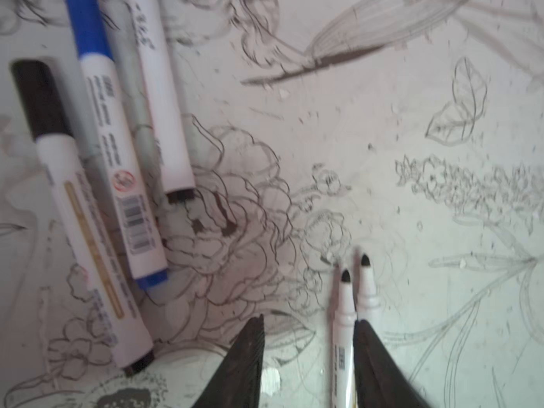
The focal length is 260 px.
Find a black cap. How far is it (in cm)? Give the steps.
Position in the image: (32, 76)
Opposite edges: (26, 59), (51, 133)
Apparent size = sqrt((51 - 26)**2 + (133 - 59)**2) = 78 px
Actual size ~ 3.3 cm
Distance = focal length * actual size / apparent size = 260 * 3.3 / 78 = 11.0 cm
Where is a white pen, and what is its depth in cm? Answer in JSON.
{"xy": [344, 322], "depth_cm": 13.8}
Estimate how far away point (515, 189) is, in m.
0.182
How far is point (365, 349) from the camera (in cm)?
7.8
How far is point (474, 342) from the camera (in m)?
0.161
